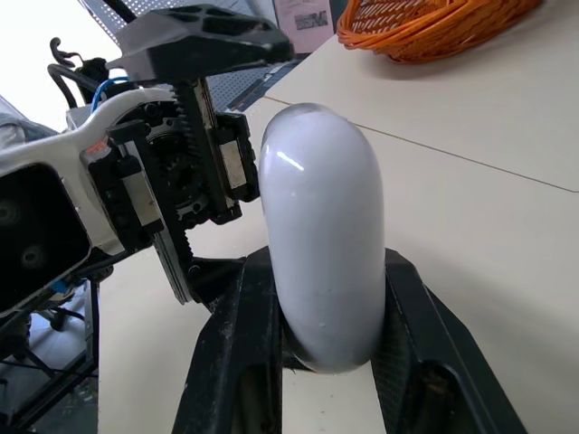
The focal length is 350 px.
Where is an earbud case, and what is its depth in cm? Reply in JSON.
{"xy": [317, 181], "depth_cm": 6.0}
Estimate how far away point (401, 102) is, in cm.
41.3
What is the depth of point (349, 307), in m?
0.064
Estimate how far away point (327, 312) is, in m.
0.064
